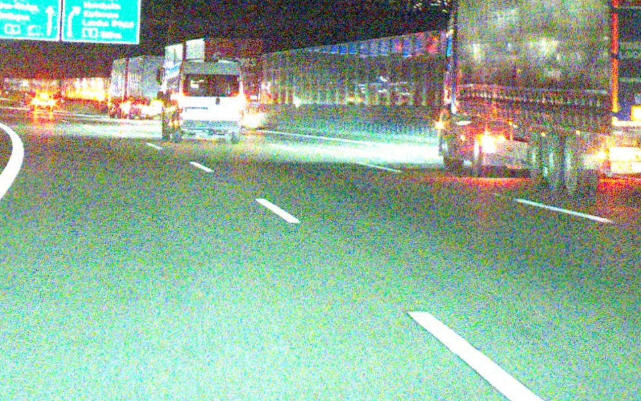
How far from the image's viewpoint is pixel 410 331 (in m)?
14.9

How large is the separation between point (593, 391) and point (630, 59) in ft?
66.5

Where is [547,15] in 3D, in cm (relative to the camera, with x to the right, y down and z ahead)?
(377, -306, 3809)

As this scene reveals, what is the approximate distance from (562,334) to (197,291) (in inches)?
149

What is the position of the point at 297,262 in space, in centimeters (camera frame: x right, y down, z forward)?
(-21, 56, 2084)

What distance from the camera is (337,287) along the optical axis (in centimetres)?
1821

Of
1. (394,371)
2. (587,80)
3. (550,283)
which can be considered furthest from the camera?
(587,80)

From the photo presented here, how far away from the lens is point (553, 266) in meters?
20.6

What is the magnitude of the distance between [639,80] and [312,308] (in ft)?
50.6

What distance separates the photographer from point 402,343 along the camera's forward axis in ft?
46.4

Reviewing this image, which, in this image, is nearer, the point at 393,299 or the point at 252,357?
the point at 252,357

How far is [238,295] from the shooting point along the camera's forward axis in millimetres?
17460

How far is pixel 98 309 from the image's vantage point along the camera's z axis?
53.1 ft

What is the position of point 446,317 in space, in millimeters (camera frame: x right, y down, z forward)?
(866, 799, 15806)

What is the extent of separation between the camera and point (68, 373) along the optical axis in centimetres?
1257

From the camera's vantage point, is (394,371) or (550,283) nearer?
(394,371)

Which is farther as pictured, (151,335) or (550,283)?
(550,283)

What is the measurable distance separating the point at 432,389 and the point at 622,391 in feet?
3.25

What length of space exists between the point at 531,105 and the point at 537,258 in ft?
58.0

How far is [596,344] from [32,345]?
3480mm

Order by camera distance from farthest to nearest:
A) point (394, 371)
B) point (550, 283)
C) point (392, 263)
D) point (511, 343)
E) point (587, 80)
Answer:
point (587, 80)
point (392, 263)
point (550, 283)
point (511, 343)
point (394, 371)

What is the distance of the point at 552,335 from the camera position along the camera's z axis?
14.7 meters

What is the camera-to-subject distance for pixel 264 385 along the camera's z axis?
12.1 metres
